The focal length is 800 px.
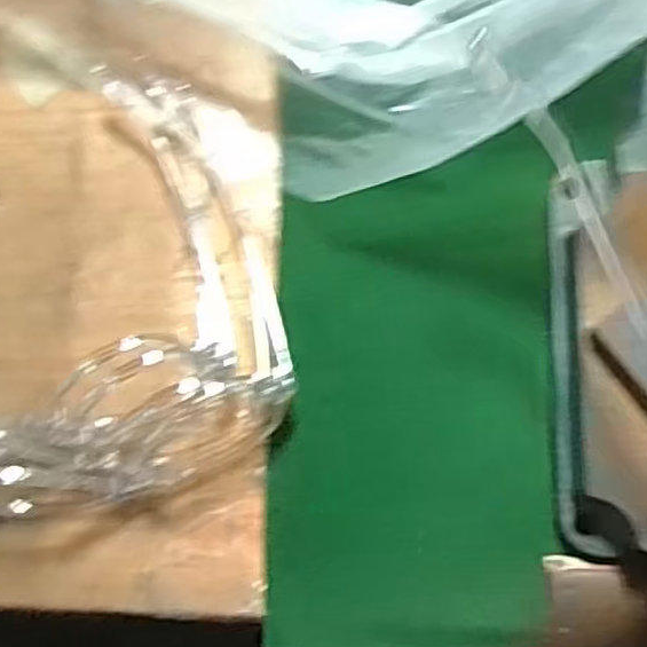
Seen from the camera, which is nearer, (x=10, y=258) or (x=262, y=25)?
(x=262, y=25)

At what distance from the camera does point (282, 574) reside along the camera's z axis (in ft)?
0.99

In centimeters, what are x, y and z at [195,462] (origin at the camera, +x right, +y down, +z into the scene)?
(-5.1, 5.5, 31.3)

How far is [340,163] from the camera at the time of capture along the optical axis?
31.5 cm

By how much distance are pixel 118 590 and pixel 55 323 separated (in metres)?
0.11

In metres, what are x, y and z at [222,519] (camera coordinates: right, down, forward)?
(-0.040, 0.078, 0.314)

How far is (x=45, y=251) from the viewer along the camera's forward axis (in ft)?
1.08

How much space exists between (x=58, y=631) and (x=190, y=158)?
731mm

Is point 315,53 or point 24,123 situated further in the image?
point 24,123

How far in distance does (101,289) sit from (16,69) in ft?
0.35

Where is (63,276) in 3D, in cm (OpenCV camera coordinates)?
(-10.9, -2.0, 33.0)

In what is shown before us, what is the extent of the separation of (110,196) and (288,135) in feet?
0.26

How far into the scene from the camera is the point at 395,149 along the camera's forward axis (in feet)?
0.99

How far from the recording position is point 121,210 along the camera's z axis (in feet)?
1.09

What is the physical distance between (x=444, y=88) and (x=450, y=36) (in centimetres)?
2.0

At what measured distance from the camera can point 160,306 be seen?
32.8 centimetres

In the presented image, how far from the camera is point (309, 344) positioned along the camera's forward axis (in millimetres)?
315

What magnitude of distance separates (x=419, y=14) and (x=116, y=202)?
0.14 m

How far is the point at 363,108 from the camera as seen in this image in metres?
0.30

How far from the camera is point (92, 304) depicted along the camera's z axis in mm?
326
